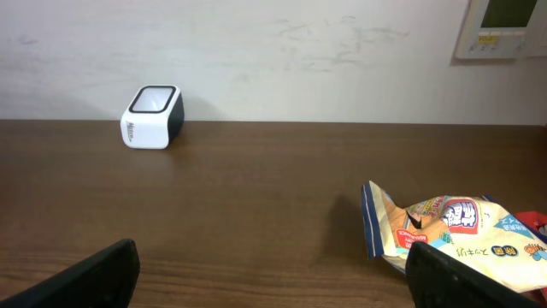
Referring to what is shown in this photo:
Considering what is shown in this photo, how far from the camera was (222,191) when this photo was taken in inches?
16.14

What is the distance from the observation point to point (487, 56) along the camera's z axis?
54.9 centimetres

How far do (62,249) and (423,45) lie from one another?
679 millimetres

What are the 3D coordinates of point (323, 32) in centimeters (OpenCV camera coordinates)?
(10.4, -23.8, 54.9)

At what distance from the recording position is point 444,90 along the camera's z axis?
59.3 centimetres

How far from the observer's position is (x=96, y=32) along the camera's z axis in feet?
1.856

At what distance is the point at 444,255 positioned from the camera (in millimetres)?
80

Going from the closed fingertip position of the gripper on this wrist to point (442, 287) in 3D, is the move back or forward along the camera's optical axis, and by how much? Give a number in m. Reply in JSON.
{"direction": "back", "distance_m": 0.019}

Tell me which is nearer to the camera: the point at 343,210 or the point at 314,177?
the point at 343,210

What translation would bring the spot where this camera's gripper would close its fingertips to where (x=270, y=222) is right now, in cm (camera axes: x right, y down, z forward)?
(0.0, 5.4, 25.6)

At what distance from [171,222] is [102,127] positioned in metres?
0.390

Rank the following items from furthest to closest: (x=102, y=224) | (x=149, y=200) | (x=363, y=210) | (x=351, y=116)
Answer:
1. (x=351, y=116)
2. (x=149, y=200)
3. (x=102, y=224)
4. (x=363, y=210)

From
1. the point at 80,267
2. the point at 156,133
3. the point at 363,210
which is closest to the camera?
the point at 80,267

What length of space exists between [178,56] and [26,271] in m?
0.444

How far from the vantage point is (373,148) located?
52.0cm

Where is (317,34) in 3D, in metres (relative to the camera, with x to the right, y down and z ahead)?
(0.093, -0.236, 0.551)

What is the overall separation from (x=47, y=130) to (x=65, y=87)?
0.104m

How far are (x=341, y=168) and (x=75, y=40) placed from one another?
1.963ft

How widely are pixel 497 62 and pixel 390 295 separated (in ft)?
1.835

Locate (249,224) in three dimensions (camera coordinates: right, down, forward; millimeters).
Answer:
(-27, 90, 349)

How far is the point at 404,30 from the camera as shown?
0.540 m

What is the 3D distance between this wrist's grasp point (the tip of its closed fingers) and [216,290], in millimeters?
209

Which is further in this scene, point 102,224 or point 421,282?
point 102,224

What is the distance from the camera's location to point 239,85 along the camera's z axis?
606 millimetres

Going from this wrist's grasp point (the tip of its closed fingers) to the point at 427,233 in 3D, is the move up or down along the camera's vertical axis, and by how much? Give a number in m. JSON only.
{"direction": "down", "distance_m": 0.034}

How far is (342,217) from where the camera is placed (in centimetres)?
35.7

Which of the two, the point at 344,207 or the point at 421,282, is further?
the point at 344,207
